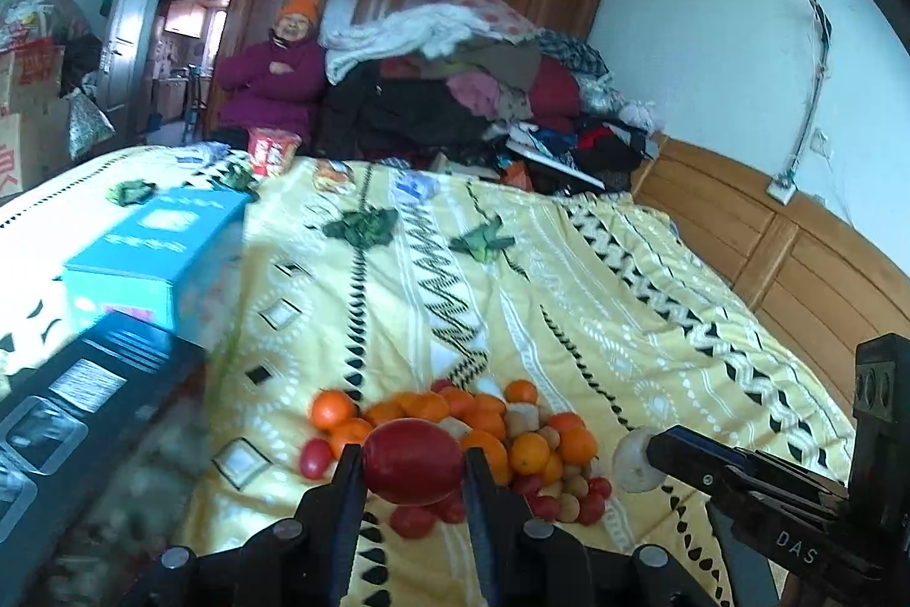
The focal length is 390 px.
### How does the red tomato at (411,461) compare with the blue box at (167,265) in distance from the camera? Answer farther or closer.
Closer.

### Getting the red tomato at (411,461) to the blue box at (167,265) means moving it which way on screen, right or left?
Left.

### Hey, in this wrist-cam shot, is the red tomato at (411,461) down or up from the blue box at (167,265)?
Down.

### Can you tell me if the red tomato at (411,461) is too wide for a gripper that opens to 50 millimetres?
No.

